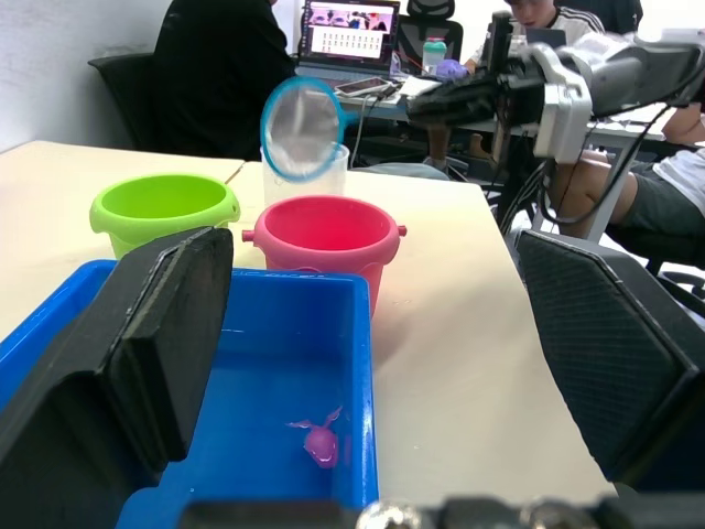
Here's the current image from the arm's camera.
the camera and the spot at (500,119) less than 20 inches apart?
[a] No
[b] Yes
b

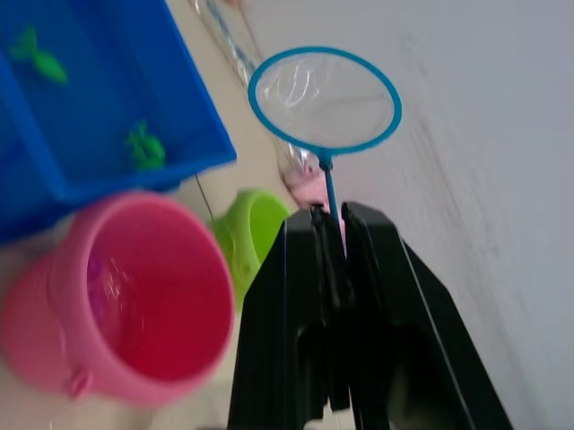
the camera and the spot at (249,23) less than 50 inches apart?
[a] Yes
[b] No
a

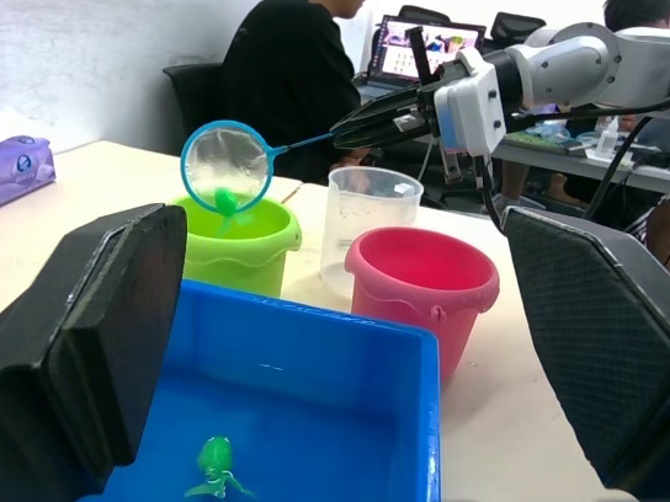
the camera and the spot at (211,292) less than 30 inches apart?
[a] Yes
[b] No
a

